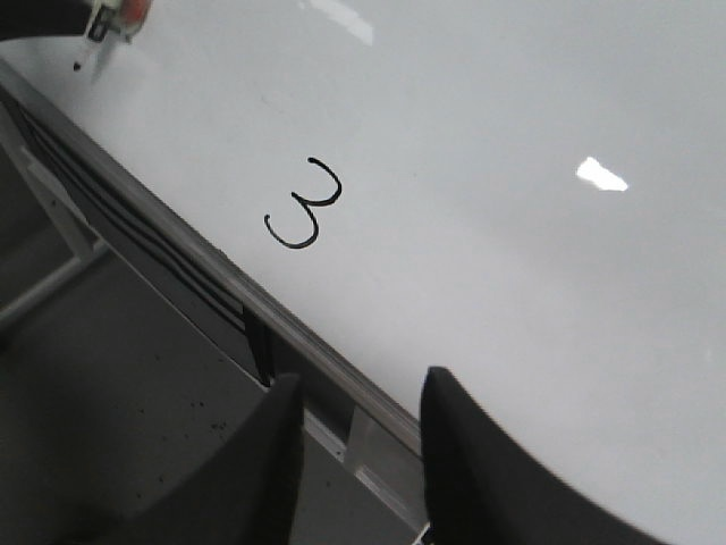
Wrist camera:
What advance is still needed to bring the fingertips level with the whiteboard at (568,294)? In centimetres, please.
16.9 centimetres.

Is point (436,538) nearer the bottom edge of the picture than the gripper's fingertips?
Yes.

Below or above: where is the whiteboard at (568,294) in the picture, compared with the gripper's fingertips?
Above.

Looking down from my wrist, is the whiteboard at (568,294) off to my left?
No.

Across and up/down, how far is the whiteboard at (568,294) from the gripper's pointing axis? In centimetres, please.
Right: 10.8 centimetres, down: 4.9 centimetres.

